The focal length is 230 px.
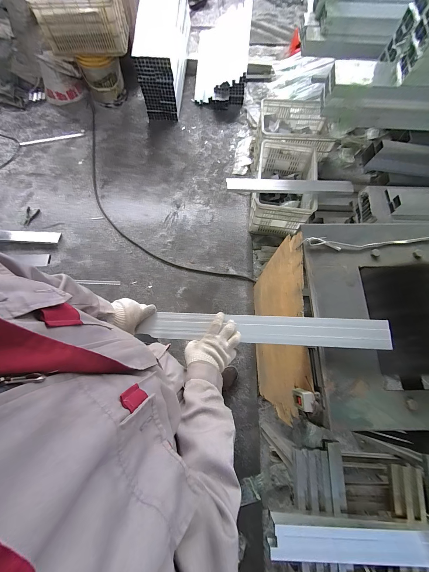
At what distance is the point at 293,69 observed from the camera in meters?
1.914

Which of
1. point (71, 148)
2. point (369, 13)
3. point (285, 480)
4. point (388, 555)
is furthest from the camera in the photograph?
point (71, 148)

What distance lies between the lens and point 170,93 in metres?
1.631

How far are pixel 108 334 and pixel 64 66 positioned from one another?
7.486ft

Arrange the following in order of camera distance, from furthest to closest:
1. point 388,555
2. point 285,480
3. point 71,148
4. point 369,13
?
point 71,148 > point 369,13 > point 285,480 > point 388,555

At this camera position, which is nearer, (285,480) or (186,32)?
(285,480)

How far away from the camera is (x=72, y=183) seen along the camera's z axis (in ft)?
5.377

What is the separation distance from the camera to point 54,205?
61.68 inches

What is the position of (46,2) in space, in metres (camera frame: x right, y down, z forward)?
(-0.938, -1.566, 1.310)

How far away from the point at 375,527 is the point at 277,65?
9.218 feet

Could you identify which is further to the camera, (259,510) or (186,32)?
(186,32)

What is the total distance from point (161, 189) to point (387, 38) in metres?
1.513

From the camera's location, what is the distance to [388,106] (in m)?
1.172

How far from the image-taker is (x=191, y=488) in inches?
8.28

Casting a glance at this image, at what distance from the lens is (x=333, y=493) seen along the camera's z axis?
666 mm

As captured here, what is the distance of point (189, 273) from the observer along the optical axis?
1.490 meters

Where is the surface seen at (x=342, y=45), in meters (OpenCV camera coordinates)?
(0.715, -1.353, 1.366)

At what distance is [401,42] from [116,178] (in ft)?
5.532

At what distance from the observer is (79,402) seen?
0.180 metres

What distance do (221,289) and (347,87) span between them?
45.68 inches

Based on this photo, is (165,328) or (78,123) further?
(78,123)

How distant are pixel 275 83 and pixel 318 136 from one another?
2.689 ft

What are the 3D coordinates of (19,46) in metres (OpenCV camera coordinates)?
(-1.516, -1.836, 1.797)
